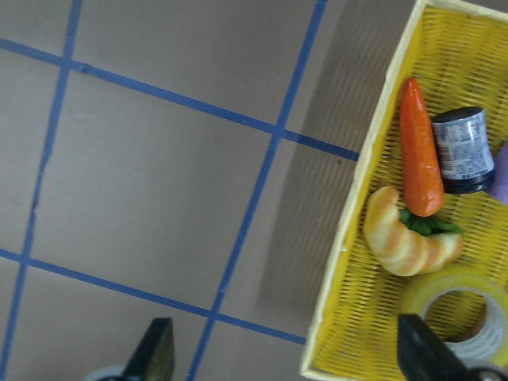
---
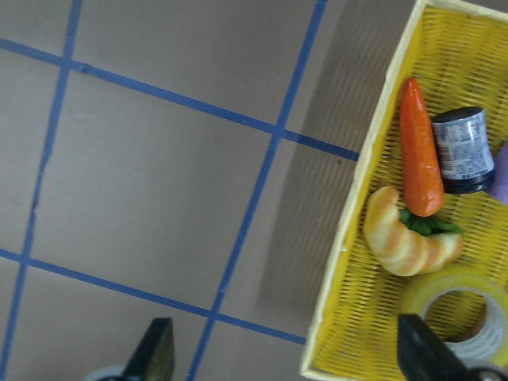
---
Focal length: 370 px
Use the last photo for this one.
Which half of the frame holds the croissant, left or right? right
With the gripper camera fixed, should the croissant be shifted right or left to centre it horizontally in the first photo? left
